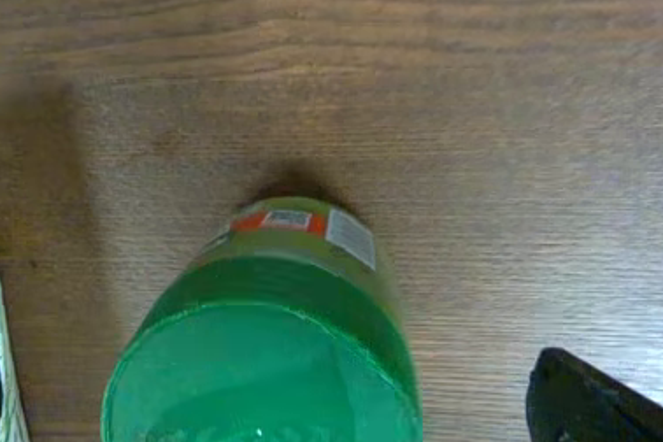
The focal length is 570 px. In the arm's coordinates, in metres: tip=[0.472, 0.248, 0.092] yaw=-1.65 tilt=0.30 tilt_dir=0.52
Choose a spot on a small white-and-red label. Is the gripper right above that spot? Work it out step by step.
Small white-and-red label: at (297, 221)
Going straight down, the gripper lands at: (263, 335)
Offset right in the image: about 0.001 m
Offset up in the image: about 0.010 m
Image right, in the arm's axes = (cos(yaw), sin(yaw)) = (cos(-1.65), sin(-1.65)) = (-0.079, -0.997)
Image up, in the arm's axes = (-sin(yaw), cos(yaw)) = (0.997, -0.079)
Move = offset right * image right + offset up * image up = 0.001 * (-0.079, -0.997) + 0.010 * (0.997, -0.079) = (0.010, -0.002) m
Target = tip + move = (0.472, 0.248) + (0.010, -0.002) = (0.482, 0.246) m
Distance to move = sqrt(0.010^2 + (-0.002)^2) = 0.010 m
Lined up (within 0.02 m)? 0.010 < 0.02, so yes
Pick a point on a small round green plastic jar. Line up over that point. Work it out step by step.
Small round green plastic jar: at (263, 381)
Going straight down, the gripper lands at: (263, 335)
Offset right in the image: about 0.001 m
Offset up in the image: about -0.009 m
Image right, in the arm's axes = (cos(yaw), sin(yaw)) = (cos(-1.65), sin(-1.65)) = (-0.079, -0.997)
Image up, in the arm's axes = (-sin(yaw), cos(yaw)) = (0.997, -0.079)
Move = offset right * image right + offset up * image up = 0.001 * (-0.079, -0.997) + (-0.009) * (0.997, -0.079) = (-0.009, 0.000) m
Target = tip + move = (0.472, 0.248) + (-0.009, 0.000) = (0.463, 0.248) m
Distance to move = sqrt((-0.009)^2 + 0.000^2) = 0.009 m
Lined up before moving (within 0.02 m)? 0.009 < 0.02, so yes
